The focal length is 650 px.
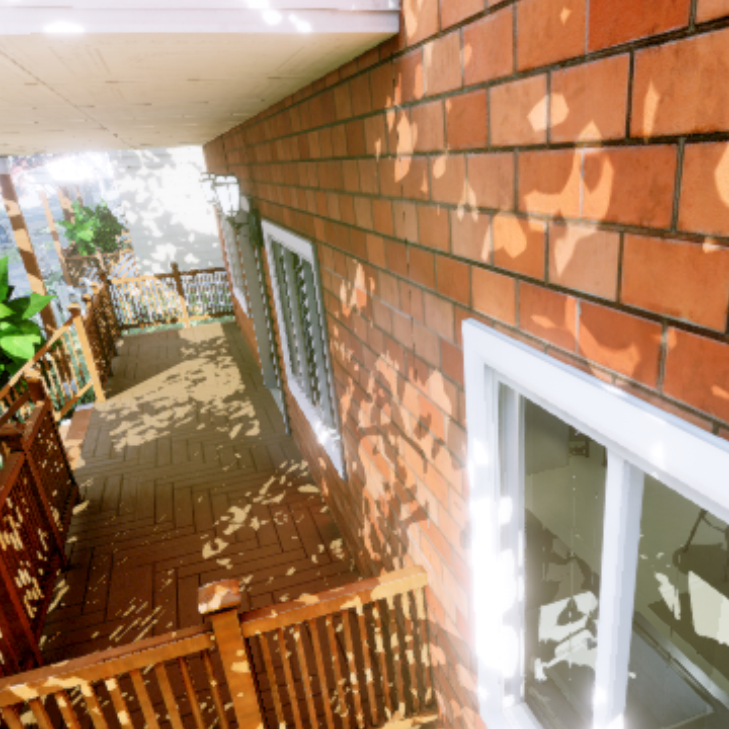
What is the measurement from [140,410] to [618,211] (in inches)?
293

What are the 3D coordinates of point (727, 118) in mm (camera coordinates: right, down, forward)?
(464, -308, 822)

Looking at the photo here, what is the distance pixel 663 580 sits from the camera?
370 centimetres

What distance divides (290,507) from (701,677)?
3.66m

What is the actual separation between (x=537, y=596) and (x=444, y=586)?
406 millimetres

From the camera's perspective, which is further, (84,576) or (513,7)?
(84,576)

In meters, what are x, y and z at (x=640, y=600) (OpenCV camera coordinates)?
(1.65, 1.41, 3.55)

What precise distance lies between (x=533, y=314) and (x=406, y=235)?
0.83m

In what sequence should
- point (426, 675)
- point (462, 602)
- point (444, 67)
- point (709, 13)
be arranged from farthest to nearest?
point (426, 675), point (462, 602), point (444, 67), point (709, 13)

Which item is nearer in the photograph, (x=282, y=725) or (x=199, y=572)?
(x=282, y=725)

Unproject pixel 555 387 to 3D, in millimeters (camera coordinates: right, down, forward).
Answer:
(391, 50, 1278)

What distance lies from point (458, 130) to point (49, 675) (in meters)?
2.20

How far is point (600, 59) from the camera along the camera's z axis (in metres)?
1.06

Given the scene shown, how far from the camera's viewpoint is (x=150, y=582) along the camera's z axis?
439cm

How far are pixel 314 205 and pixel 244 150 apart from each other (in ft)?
9.02

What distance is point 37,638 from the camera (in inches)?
146

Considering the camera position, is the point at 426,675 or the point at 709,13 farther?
the point at 426,675

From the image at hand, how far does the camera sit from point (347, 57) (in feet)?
7.63

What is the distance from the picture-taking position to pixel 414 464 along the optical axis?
2.48m

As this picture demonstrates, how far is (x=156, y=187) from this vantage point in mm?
18844

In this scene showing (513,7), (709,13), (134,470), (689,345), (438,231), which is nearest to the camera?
(709,13)

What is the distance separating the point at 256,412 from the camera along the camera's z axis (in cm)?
739

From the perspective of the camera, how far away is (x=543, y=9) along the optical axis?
1.20 metres
